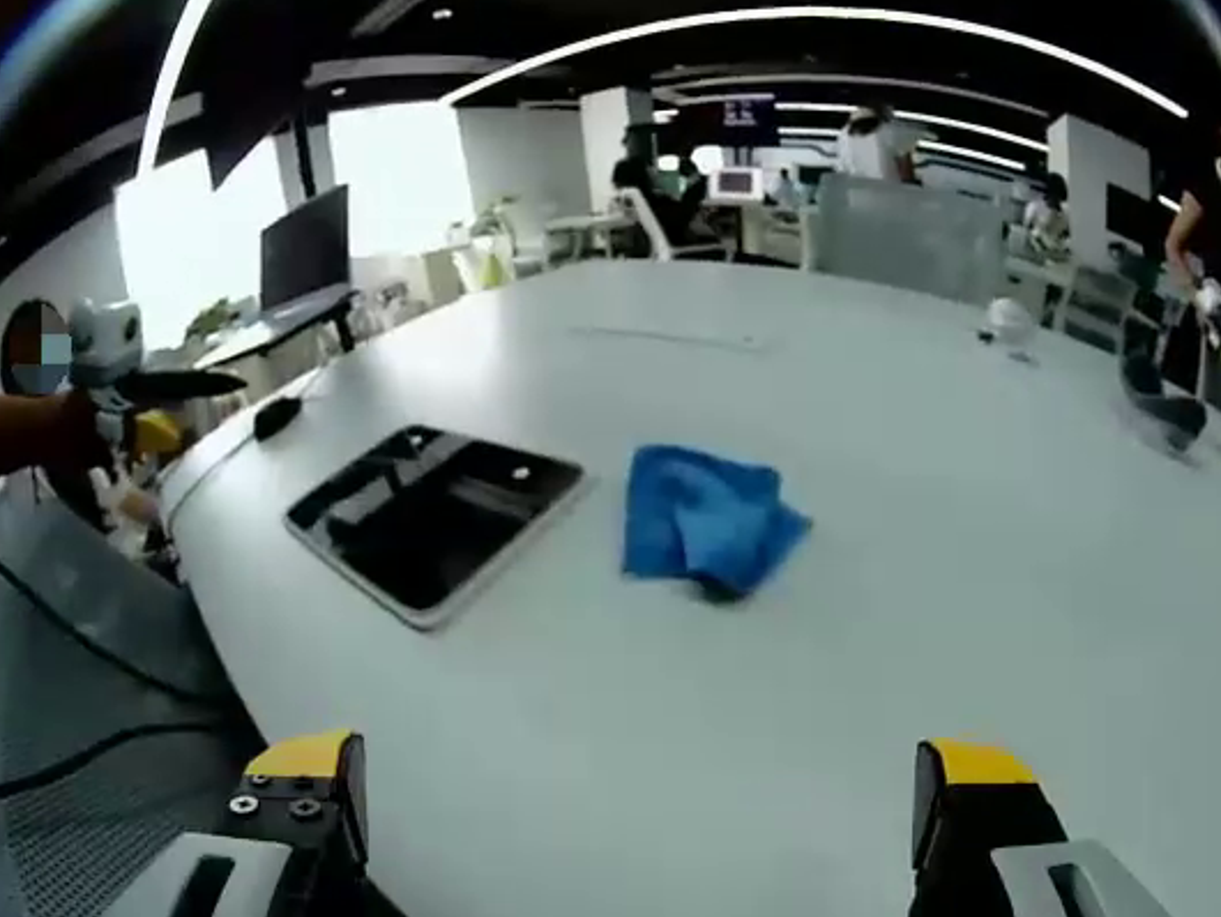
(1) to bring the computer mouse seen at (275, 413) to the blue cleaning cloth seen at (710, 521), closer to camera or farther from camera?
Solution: closer
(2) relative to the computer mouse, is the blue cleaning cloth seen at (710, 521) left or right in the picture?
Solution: right
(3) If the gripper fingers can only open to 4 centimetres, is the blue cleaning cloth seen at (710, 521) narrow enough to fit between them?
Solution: No.
